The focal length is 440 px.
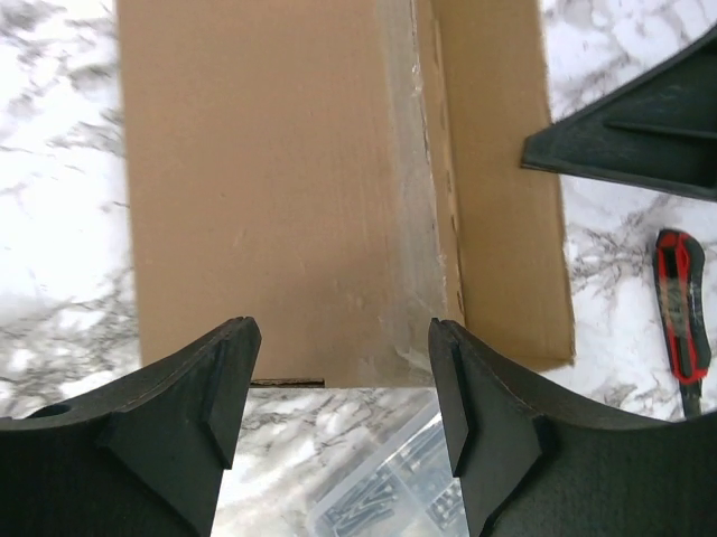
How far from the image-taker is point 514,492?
0.074m

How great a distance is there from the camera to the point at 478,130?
229 mm

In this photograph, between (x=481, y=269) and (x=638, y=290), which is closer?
(x=481, y=269)

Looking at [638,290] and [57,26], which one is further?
[638,290]

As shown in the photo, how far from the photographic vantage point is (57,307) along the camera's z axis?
29.1cm

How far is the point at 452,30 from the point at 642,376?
1.192ft

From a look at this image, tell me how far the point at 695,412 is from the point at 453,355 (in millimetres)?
435

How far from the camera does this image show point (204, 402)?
0.104 metres

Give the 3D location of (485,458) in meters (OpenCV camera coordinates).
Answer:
(0.026, 0.039, 0.092)

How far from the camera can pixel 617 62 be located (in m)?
0.445

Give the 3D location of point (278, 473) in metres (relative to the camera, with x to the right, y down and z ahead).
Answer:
(-0.061, 0.145, 0.318)

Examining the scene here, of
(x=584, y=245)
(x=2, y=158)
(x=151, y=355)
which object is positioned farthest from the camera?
(x=584, y=245)

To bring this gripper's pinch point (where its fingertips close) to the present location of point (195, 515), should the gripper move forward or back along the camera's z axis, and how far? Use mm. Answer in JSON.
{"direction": "back", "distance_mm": 51}

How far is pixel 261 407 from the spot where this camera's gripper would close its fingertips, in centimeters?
19.9

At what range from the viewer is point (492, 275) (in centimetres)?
22.6

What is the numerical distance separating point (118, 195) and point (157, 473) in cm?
28.0

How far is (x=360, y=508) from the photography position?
32.1 cm

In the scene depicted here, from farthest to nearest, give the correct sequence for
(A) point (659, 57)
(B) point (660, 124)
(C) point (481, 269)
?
(A) point (659, 57) → (C) point (481, 269) → (B) point (660, 124)

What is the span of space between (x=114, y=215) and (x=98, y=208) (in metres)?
0.012

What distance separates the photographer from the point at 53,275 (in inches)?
11.50

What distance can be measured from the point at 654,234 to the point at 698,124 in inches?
11.67

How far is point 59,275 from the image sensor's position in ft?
0.961

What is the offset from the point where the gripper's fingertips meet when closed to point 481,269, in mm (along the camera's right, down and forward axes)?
(69, -21, 80)

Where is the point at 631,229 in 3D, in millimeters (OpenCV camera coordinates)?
(264, -43, 427)

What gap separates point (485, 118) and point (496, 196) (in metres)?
0.042

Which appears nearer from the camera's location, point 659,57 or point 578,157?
point 578,157

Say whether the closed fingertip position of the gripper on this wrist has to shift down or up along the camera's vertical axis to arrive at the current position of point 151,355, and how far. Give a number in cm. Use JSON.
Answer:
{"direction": "down", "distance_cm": 2.9}
